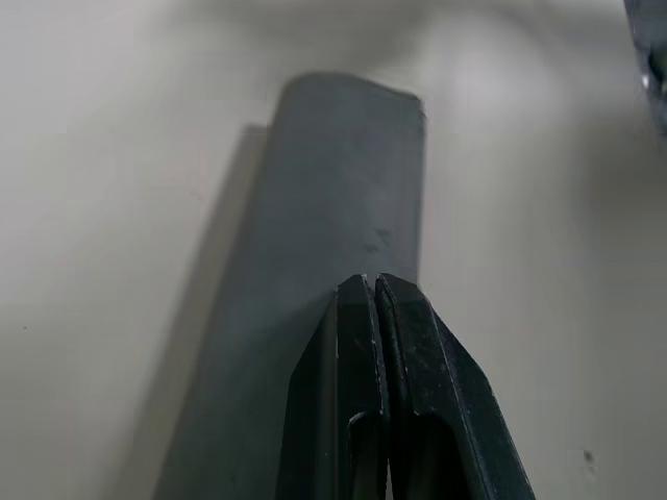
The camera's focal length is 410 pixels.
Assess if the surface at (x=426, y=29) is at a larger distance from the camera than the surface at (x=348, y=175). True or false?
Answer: true
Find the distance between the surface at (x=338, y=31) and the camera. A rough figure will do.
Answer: 0.21 m
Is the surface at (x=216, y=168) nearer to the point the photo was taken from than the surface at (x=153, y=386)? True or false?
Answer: false
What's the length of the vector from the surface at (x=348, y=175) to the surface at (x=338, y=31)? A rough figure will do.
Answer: 0.13 m
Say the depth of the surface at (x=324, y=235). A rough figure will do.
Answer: 0.11 m
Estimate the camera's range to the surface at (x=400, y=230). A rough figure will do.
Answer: 0.12 m
